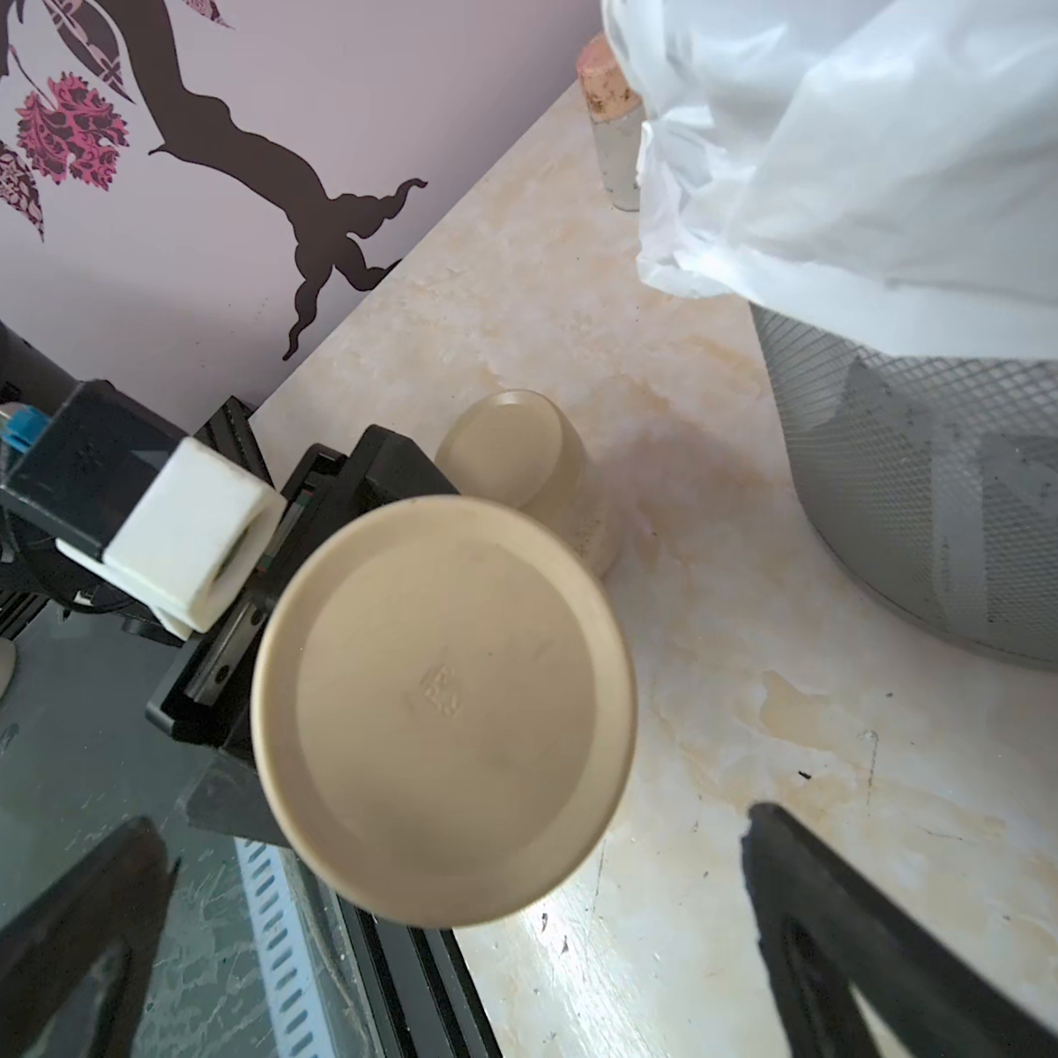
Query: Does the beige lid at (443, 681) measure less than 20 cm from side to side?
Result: Yes.
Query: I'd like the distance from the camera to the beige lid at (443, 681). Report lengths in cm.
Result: 12.7 cm.
